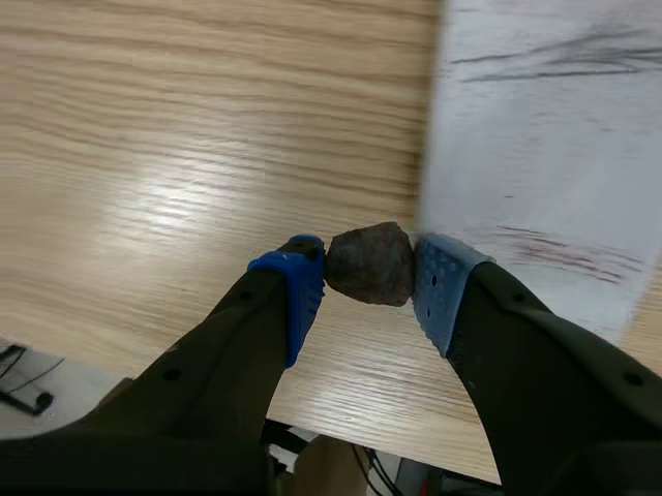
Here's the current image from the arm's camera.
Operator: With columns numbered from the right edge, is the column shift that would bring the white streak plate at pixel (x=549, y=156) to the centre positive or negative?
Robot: positive
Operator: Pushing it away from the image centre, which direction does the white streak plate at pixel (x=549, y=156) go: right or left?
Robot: right
